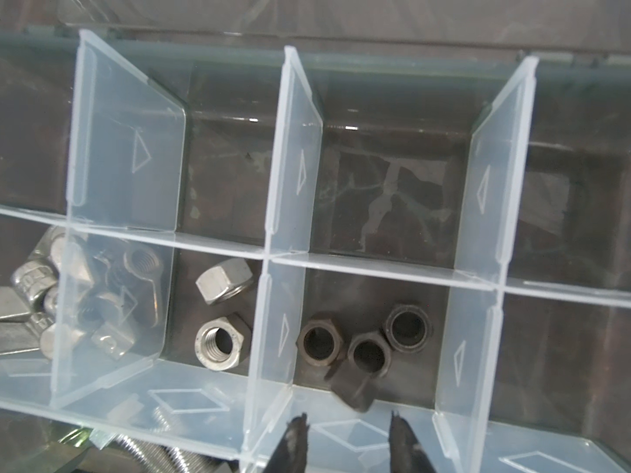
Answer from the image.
Input: If the photo were cut along a vertical line running between the tilted nut near (351,393) and the wing nuts near (28,312), which piece would hold the tilted nut near (351,393), the right or left one?
(A) left
(B) right
Output: (B) right
Input: To slide the wing nuts near (28,312) away from the tilted nut near (351,393), which way should I push it, left or right, from the camera's view?
(A) left
(B) right
Output: (A) left
